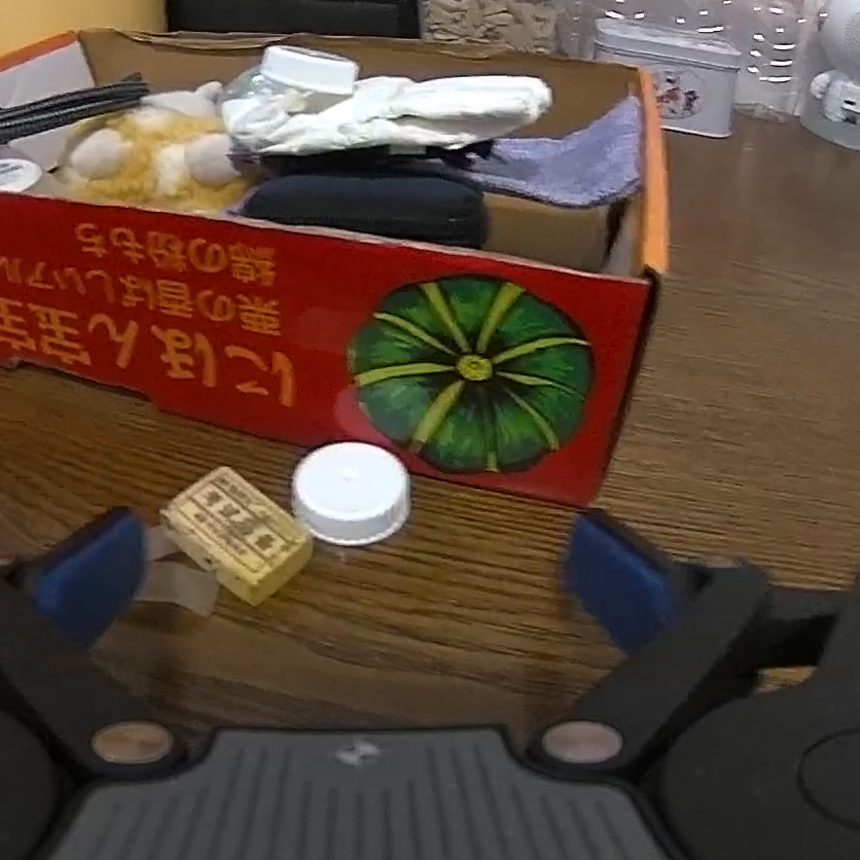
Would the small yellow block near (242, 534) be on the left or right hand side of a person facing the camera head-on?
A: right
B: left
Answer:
A
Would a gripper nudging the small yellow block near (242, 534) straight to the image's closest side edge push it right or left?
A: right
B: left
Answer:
B
